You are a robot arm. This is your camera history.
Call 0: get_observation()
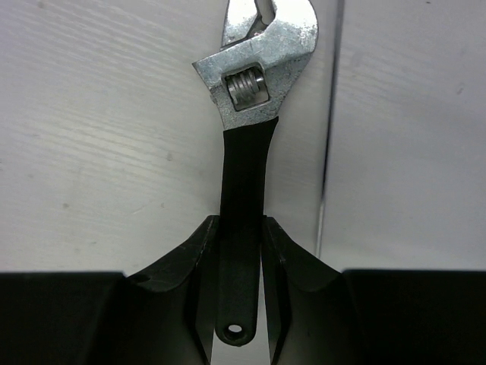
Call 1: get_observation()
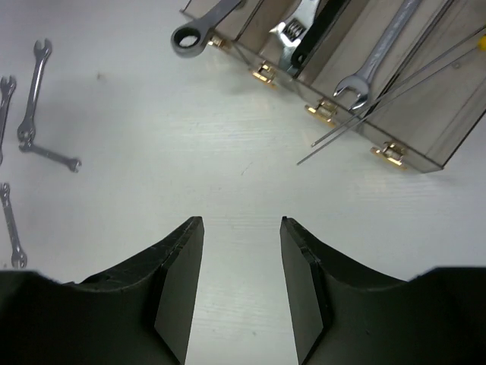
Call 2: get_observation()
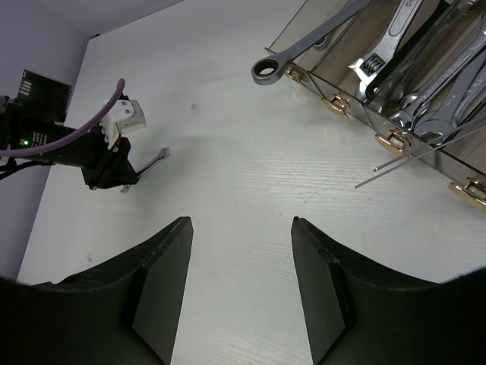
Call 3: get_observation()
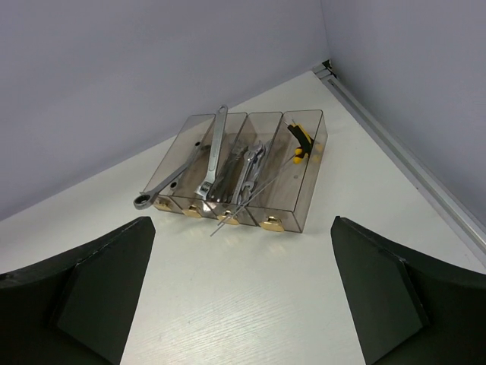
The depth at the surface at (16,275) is 0.077 m.
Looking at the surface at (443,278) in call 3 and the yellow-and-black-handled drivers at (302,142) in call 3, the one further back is the yellow-and-black-handled drivers at (302,142) in call 3.
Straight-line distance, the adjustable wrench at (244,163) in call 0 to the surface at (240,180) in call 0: 0.008 m.
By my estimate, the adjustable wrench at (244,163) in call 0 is 0.133 m from the camera.
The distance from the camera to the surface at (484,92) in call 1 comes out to 0.296 m.
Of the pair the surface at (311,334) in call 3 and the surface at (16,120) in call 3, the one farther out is the surface at (16,120) in call 3.
